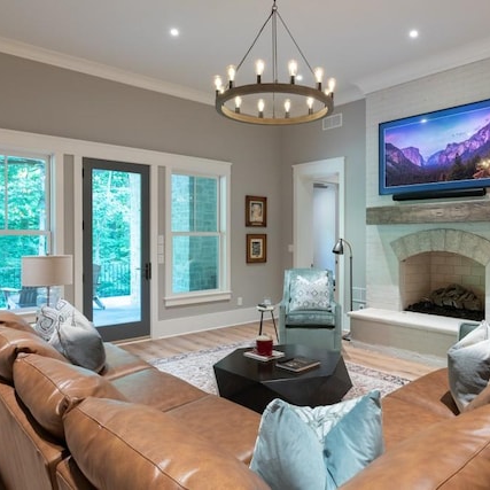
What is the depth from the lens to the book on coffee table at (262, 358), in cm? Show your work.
Opposite edges: (244, 355), (284, 354)
Real size across the line of sight ≈ 30.8 cm
Apparent size = √((284 − 244)² + (355 − 354)²) = 40 px
Focal length ≈ 430 px
Distance from the camera = focal length × real size ÷ apparent size = 430 × 30.8 ÷ 40 = 331.1 cm
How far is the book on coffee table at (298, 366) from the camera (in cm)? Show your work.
Opposite edges: (281, 368), (319, 361)
Real size across the line of sight ≈ 27.3 cm
Apparent size = √((319 − 281)² + (368 − 361)²) = 39 px
Distance from the camera = focal length × real size ÷ apparent size = 430 × 27.3 ÷ 39 = 301.0 cm
